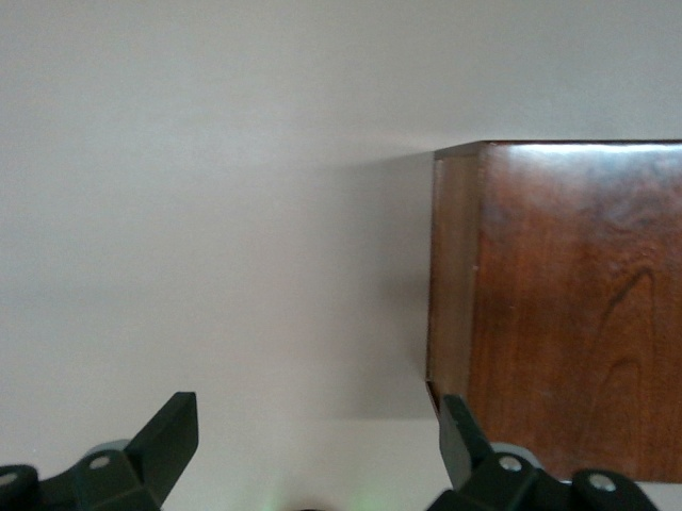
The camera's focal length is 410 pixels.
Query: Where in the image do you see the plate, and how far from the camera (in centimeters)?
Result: This photo doesn't show any plate.
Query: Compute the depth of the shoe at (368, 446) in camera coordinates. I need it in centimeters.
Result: I can't see the shoe here.
